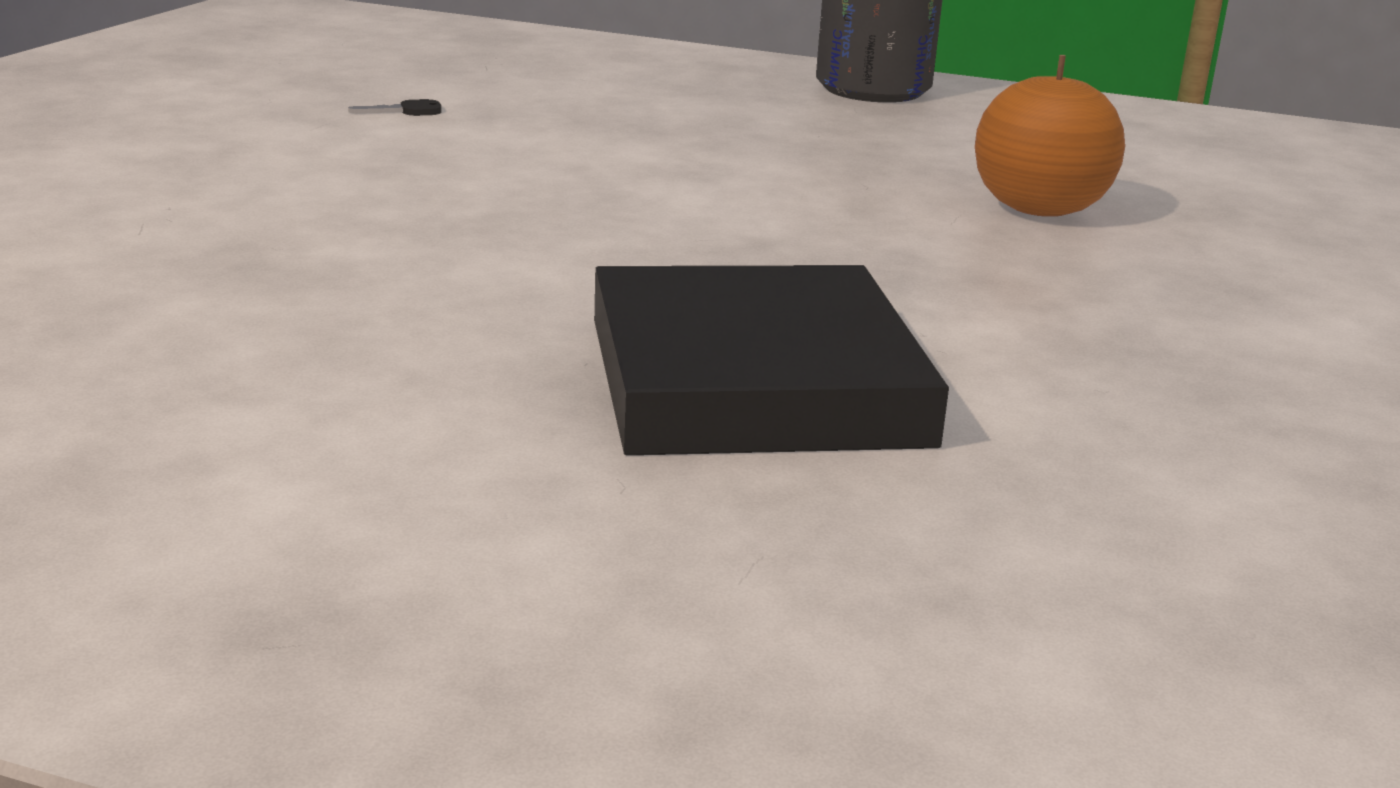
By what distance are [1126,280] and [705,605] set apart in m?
0.29

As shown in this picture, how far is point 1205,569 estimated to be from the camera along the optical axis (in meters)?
0.40

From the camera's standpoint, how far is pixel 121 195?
2.061ft

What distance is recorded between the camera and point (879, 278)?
585mm

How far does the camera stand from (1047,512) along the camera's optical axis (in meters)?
0.42

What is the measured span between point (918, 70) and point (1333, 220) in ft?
0.79

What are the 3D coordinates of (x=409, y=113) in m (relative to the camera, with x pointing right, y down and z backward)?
(-0.144, -0.139, -0.761)

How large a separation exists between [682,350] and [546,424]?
0.05m

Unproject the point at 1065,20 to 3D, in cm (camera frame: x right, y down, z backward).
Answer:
(40.3, -41.2, -169.3)

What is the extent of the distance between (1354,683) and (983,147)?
13.47 inches

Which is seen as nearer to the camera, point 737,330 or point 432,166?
point 737,330

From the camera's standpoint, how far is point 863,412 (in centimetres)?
44.6

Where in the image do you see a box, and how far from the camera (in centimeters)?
(762, 361), 45.4 centimeters

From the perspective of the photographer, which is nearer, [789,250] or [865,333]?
[865,333]

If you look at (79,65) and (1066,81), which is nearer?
(1066,81)

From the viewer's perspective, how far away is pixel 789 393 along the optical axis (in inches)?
17.30

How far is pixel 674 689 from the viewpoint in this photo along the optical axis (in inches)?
13.40

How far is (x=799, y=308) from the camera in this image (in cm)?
49.5
